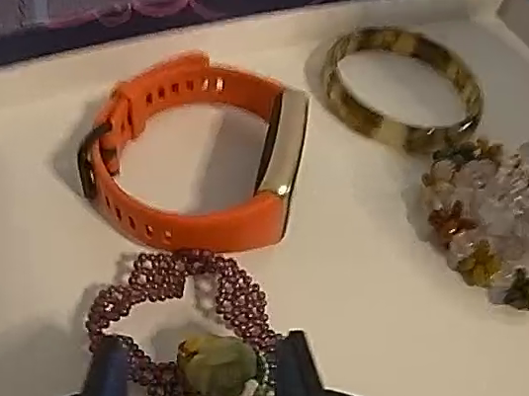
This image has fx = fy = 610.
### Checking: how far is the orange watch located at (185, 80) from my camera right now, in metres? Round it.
0.19 metres

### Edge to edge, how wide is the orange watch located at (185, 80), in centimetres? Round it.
6 centimetres

